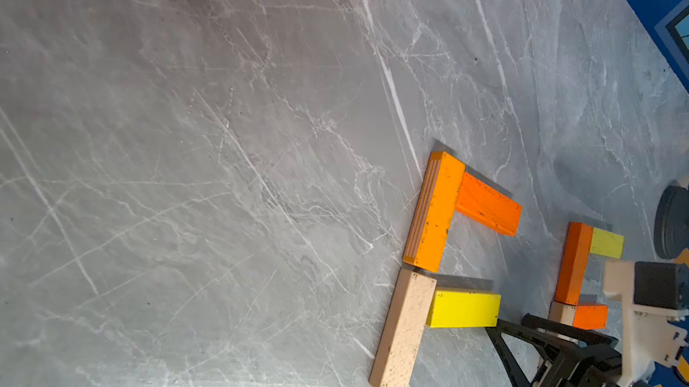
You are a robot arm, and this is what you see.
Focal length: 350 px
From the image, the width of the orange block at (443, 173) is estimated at 31 millimeters.
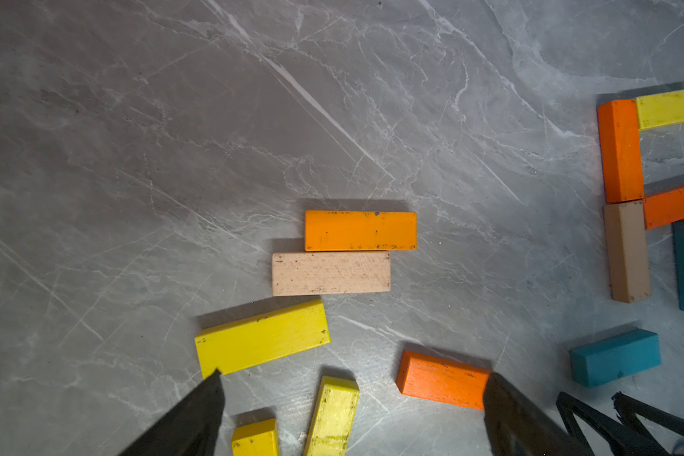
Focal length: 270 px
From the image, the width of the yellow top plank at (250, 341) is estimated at 31 millimeters.
